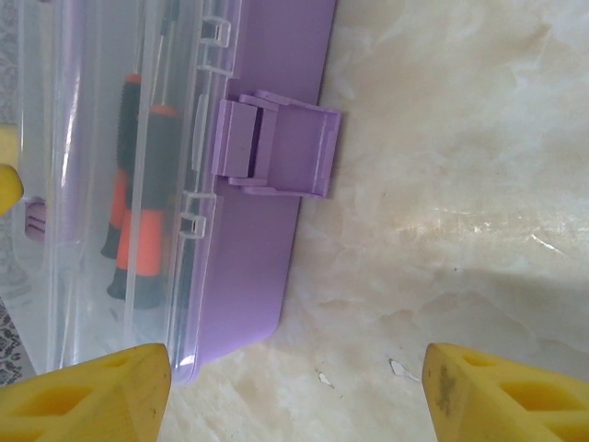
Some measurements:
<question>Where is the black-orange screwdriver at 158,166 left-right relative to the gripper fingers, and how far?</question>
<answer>About 2 inches to the left, I think.</answer>
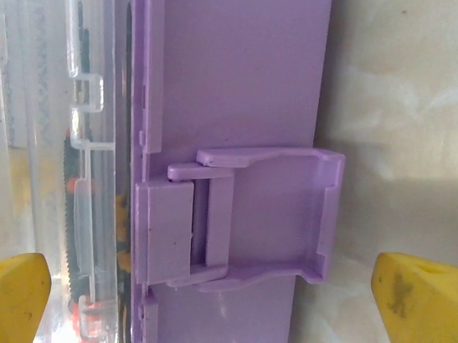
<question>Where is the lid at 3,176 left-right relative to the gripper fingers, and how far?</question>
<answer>About 3 inches to the left, I think.</answer>
